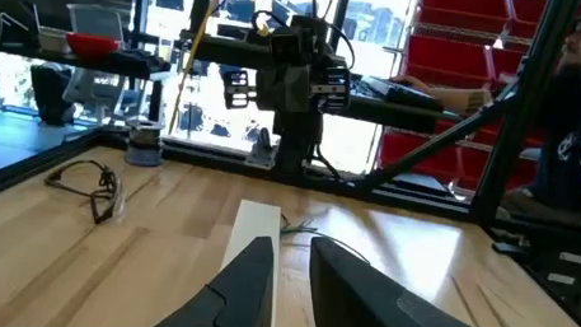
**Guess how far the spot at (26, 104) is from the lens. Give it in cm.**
339 centimetres

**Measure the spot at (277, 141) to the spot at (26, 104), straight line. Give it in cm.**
348 centimetres

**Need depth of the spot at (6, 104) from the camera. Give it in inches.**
133 inches

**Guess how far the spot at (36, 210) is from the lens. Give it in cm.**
47 centimetres

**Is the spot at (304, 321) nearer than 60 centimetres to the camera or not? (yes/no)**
Yes

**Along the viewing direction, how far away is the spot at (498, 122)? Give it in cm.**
80 centimetres

